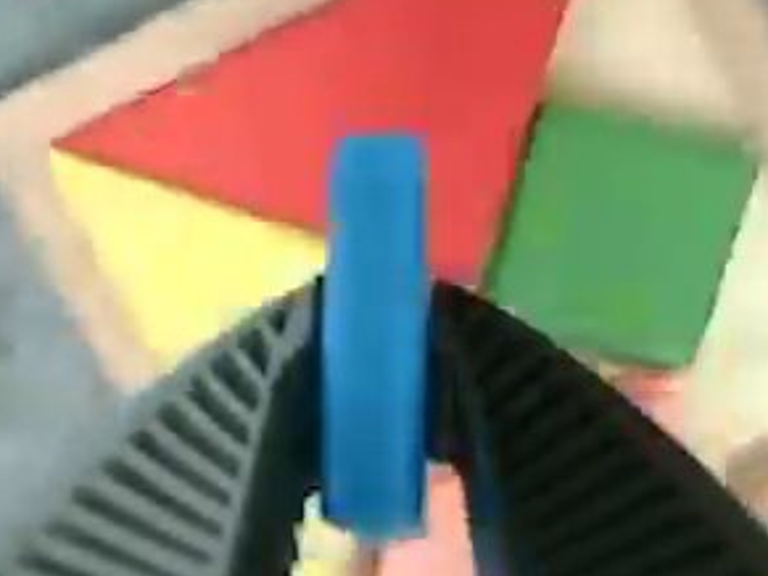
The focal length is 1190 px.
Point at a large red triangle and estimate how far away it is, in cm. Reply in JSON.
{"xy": [394, 62], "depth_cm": 17.4}
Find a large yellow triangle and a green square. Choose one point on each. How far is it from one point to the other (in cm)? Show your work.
Large yellow triangle: at (172, 262), depth ~ 18.7 cm
Green square: at (624, 236), depth ~ 18.6 cm
Difference across the image ~ 7.1 cm
Depth difference = 18.7 - 18.6 = 0.1 cm
Total distance = sqrt(difference across the image**2 + depth difference**2) = sqrt(7.1**2 + 0.1**2) = 7.1 cm
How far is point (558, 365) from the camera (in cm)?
11.3
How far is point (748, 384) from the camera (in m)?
0.190
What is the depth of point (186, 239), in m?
0.186
